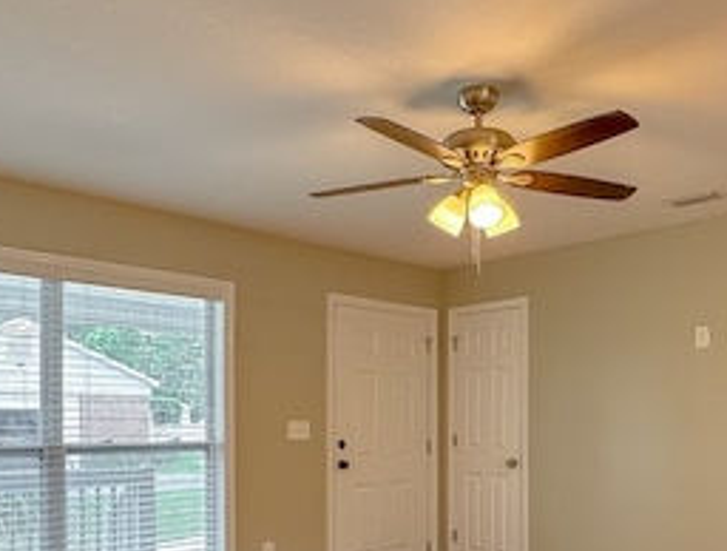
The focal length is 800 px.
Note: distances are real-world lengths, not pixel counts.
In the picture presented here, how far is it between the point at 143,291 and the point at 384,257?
185 cm

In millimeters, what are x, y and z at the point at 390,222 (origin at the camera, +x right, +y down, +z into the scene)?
(159, -262, 4755)

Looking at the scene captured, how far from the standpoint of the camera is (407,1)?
2.40 meters

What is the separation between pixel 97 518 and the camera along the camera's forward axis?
410cm

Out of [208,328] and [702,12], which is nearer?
[702,12]

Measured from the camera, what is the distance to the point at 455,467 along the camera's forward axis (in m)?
5.84

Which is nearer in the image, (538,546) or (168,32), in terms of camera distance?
(168,32)

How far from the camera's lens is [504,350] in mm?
5673

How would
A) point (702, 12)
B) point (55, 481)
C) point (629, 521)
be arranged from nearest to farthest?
point (702, 12) < point (55, 481) < point (629, 521)

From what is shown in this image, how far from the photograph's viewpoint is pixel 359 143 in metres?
3.50

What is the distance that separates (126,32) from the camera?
262 centimetres

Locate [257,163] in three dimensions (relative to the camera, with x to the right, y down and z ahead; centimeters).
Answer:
(-48, -47, 377)

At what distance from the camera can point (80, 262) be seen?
13.8 feet

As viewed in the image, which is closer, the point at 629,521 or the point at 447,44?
the point at 447,44

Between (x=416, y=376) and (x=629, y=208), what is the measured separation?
2.06m

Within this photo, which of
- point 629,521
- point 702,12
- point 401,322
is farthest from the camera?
point 401,322

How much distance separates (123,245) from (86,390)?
0.80 meters

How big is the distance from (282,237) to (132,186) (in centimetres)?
118

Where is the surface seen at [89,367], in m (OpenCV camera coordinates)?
(-1.44, 0.51, 4.22)

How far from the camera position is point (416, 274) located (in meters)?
5.97

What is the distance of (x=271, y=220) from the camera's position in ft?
15.6

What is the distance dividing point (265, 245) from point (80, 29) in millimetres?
2522

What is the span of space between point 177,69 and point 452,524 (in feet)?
13.4
